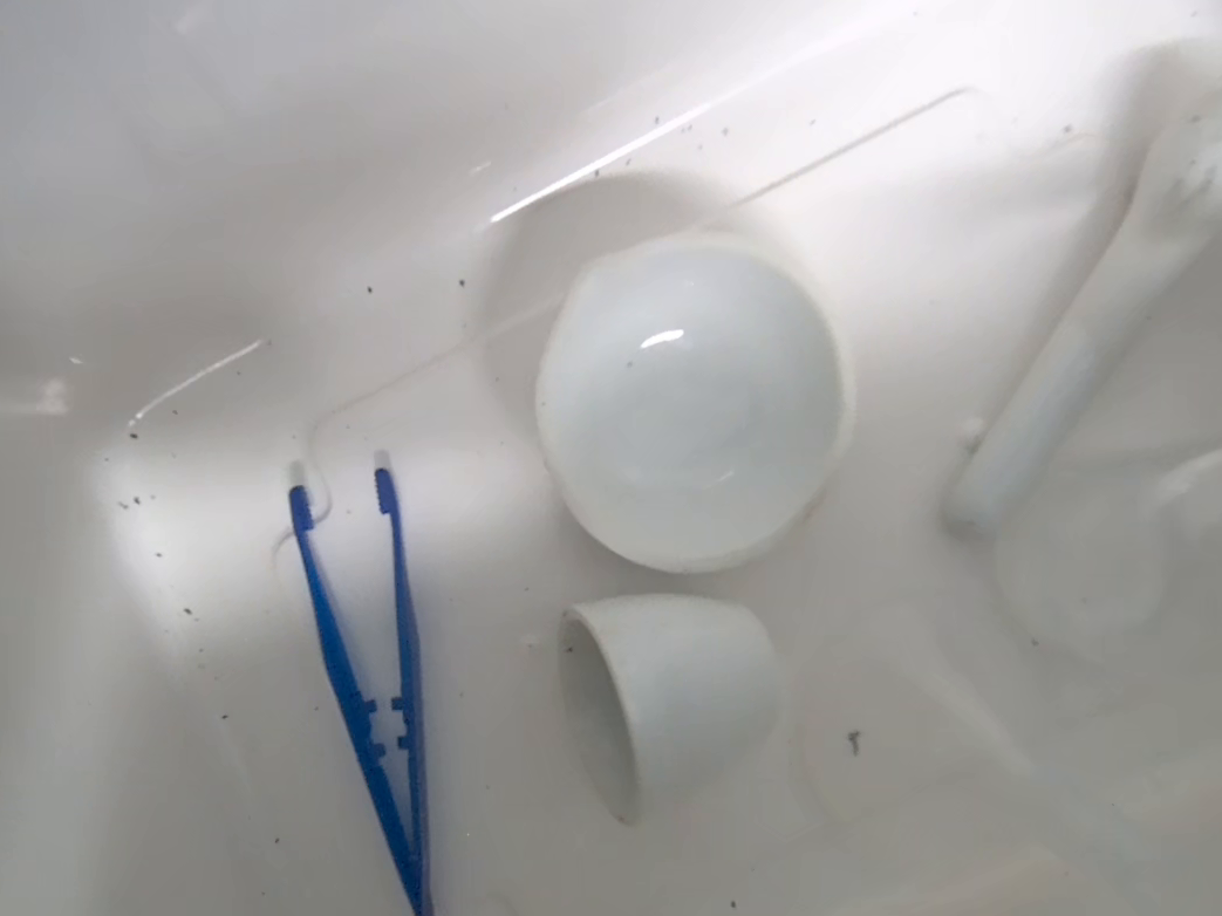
Looking at this image, is the blue tweezers at column 410, row 855 placed to the right or the left of the small white dish at column 691, row 367?
left
When the small white dish at column 691, row 367 is moved to the blue tweezers at column 410, row 855, is the motion up or down in the image?
down
Is the small white dish at column 691, row 367 more than 20 cm wide? Return a boolean.
false
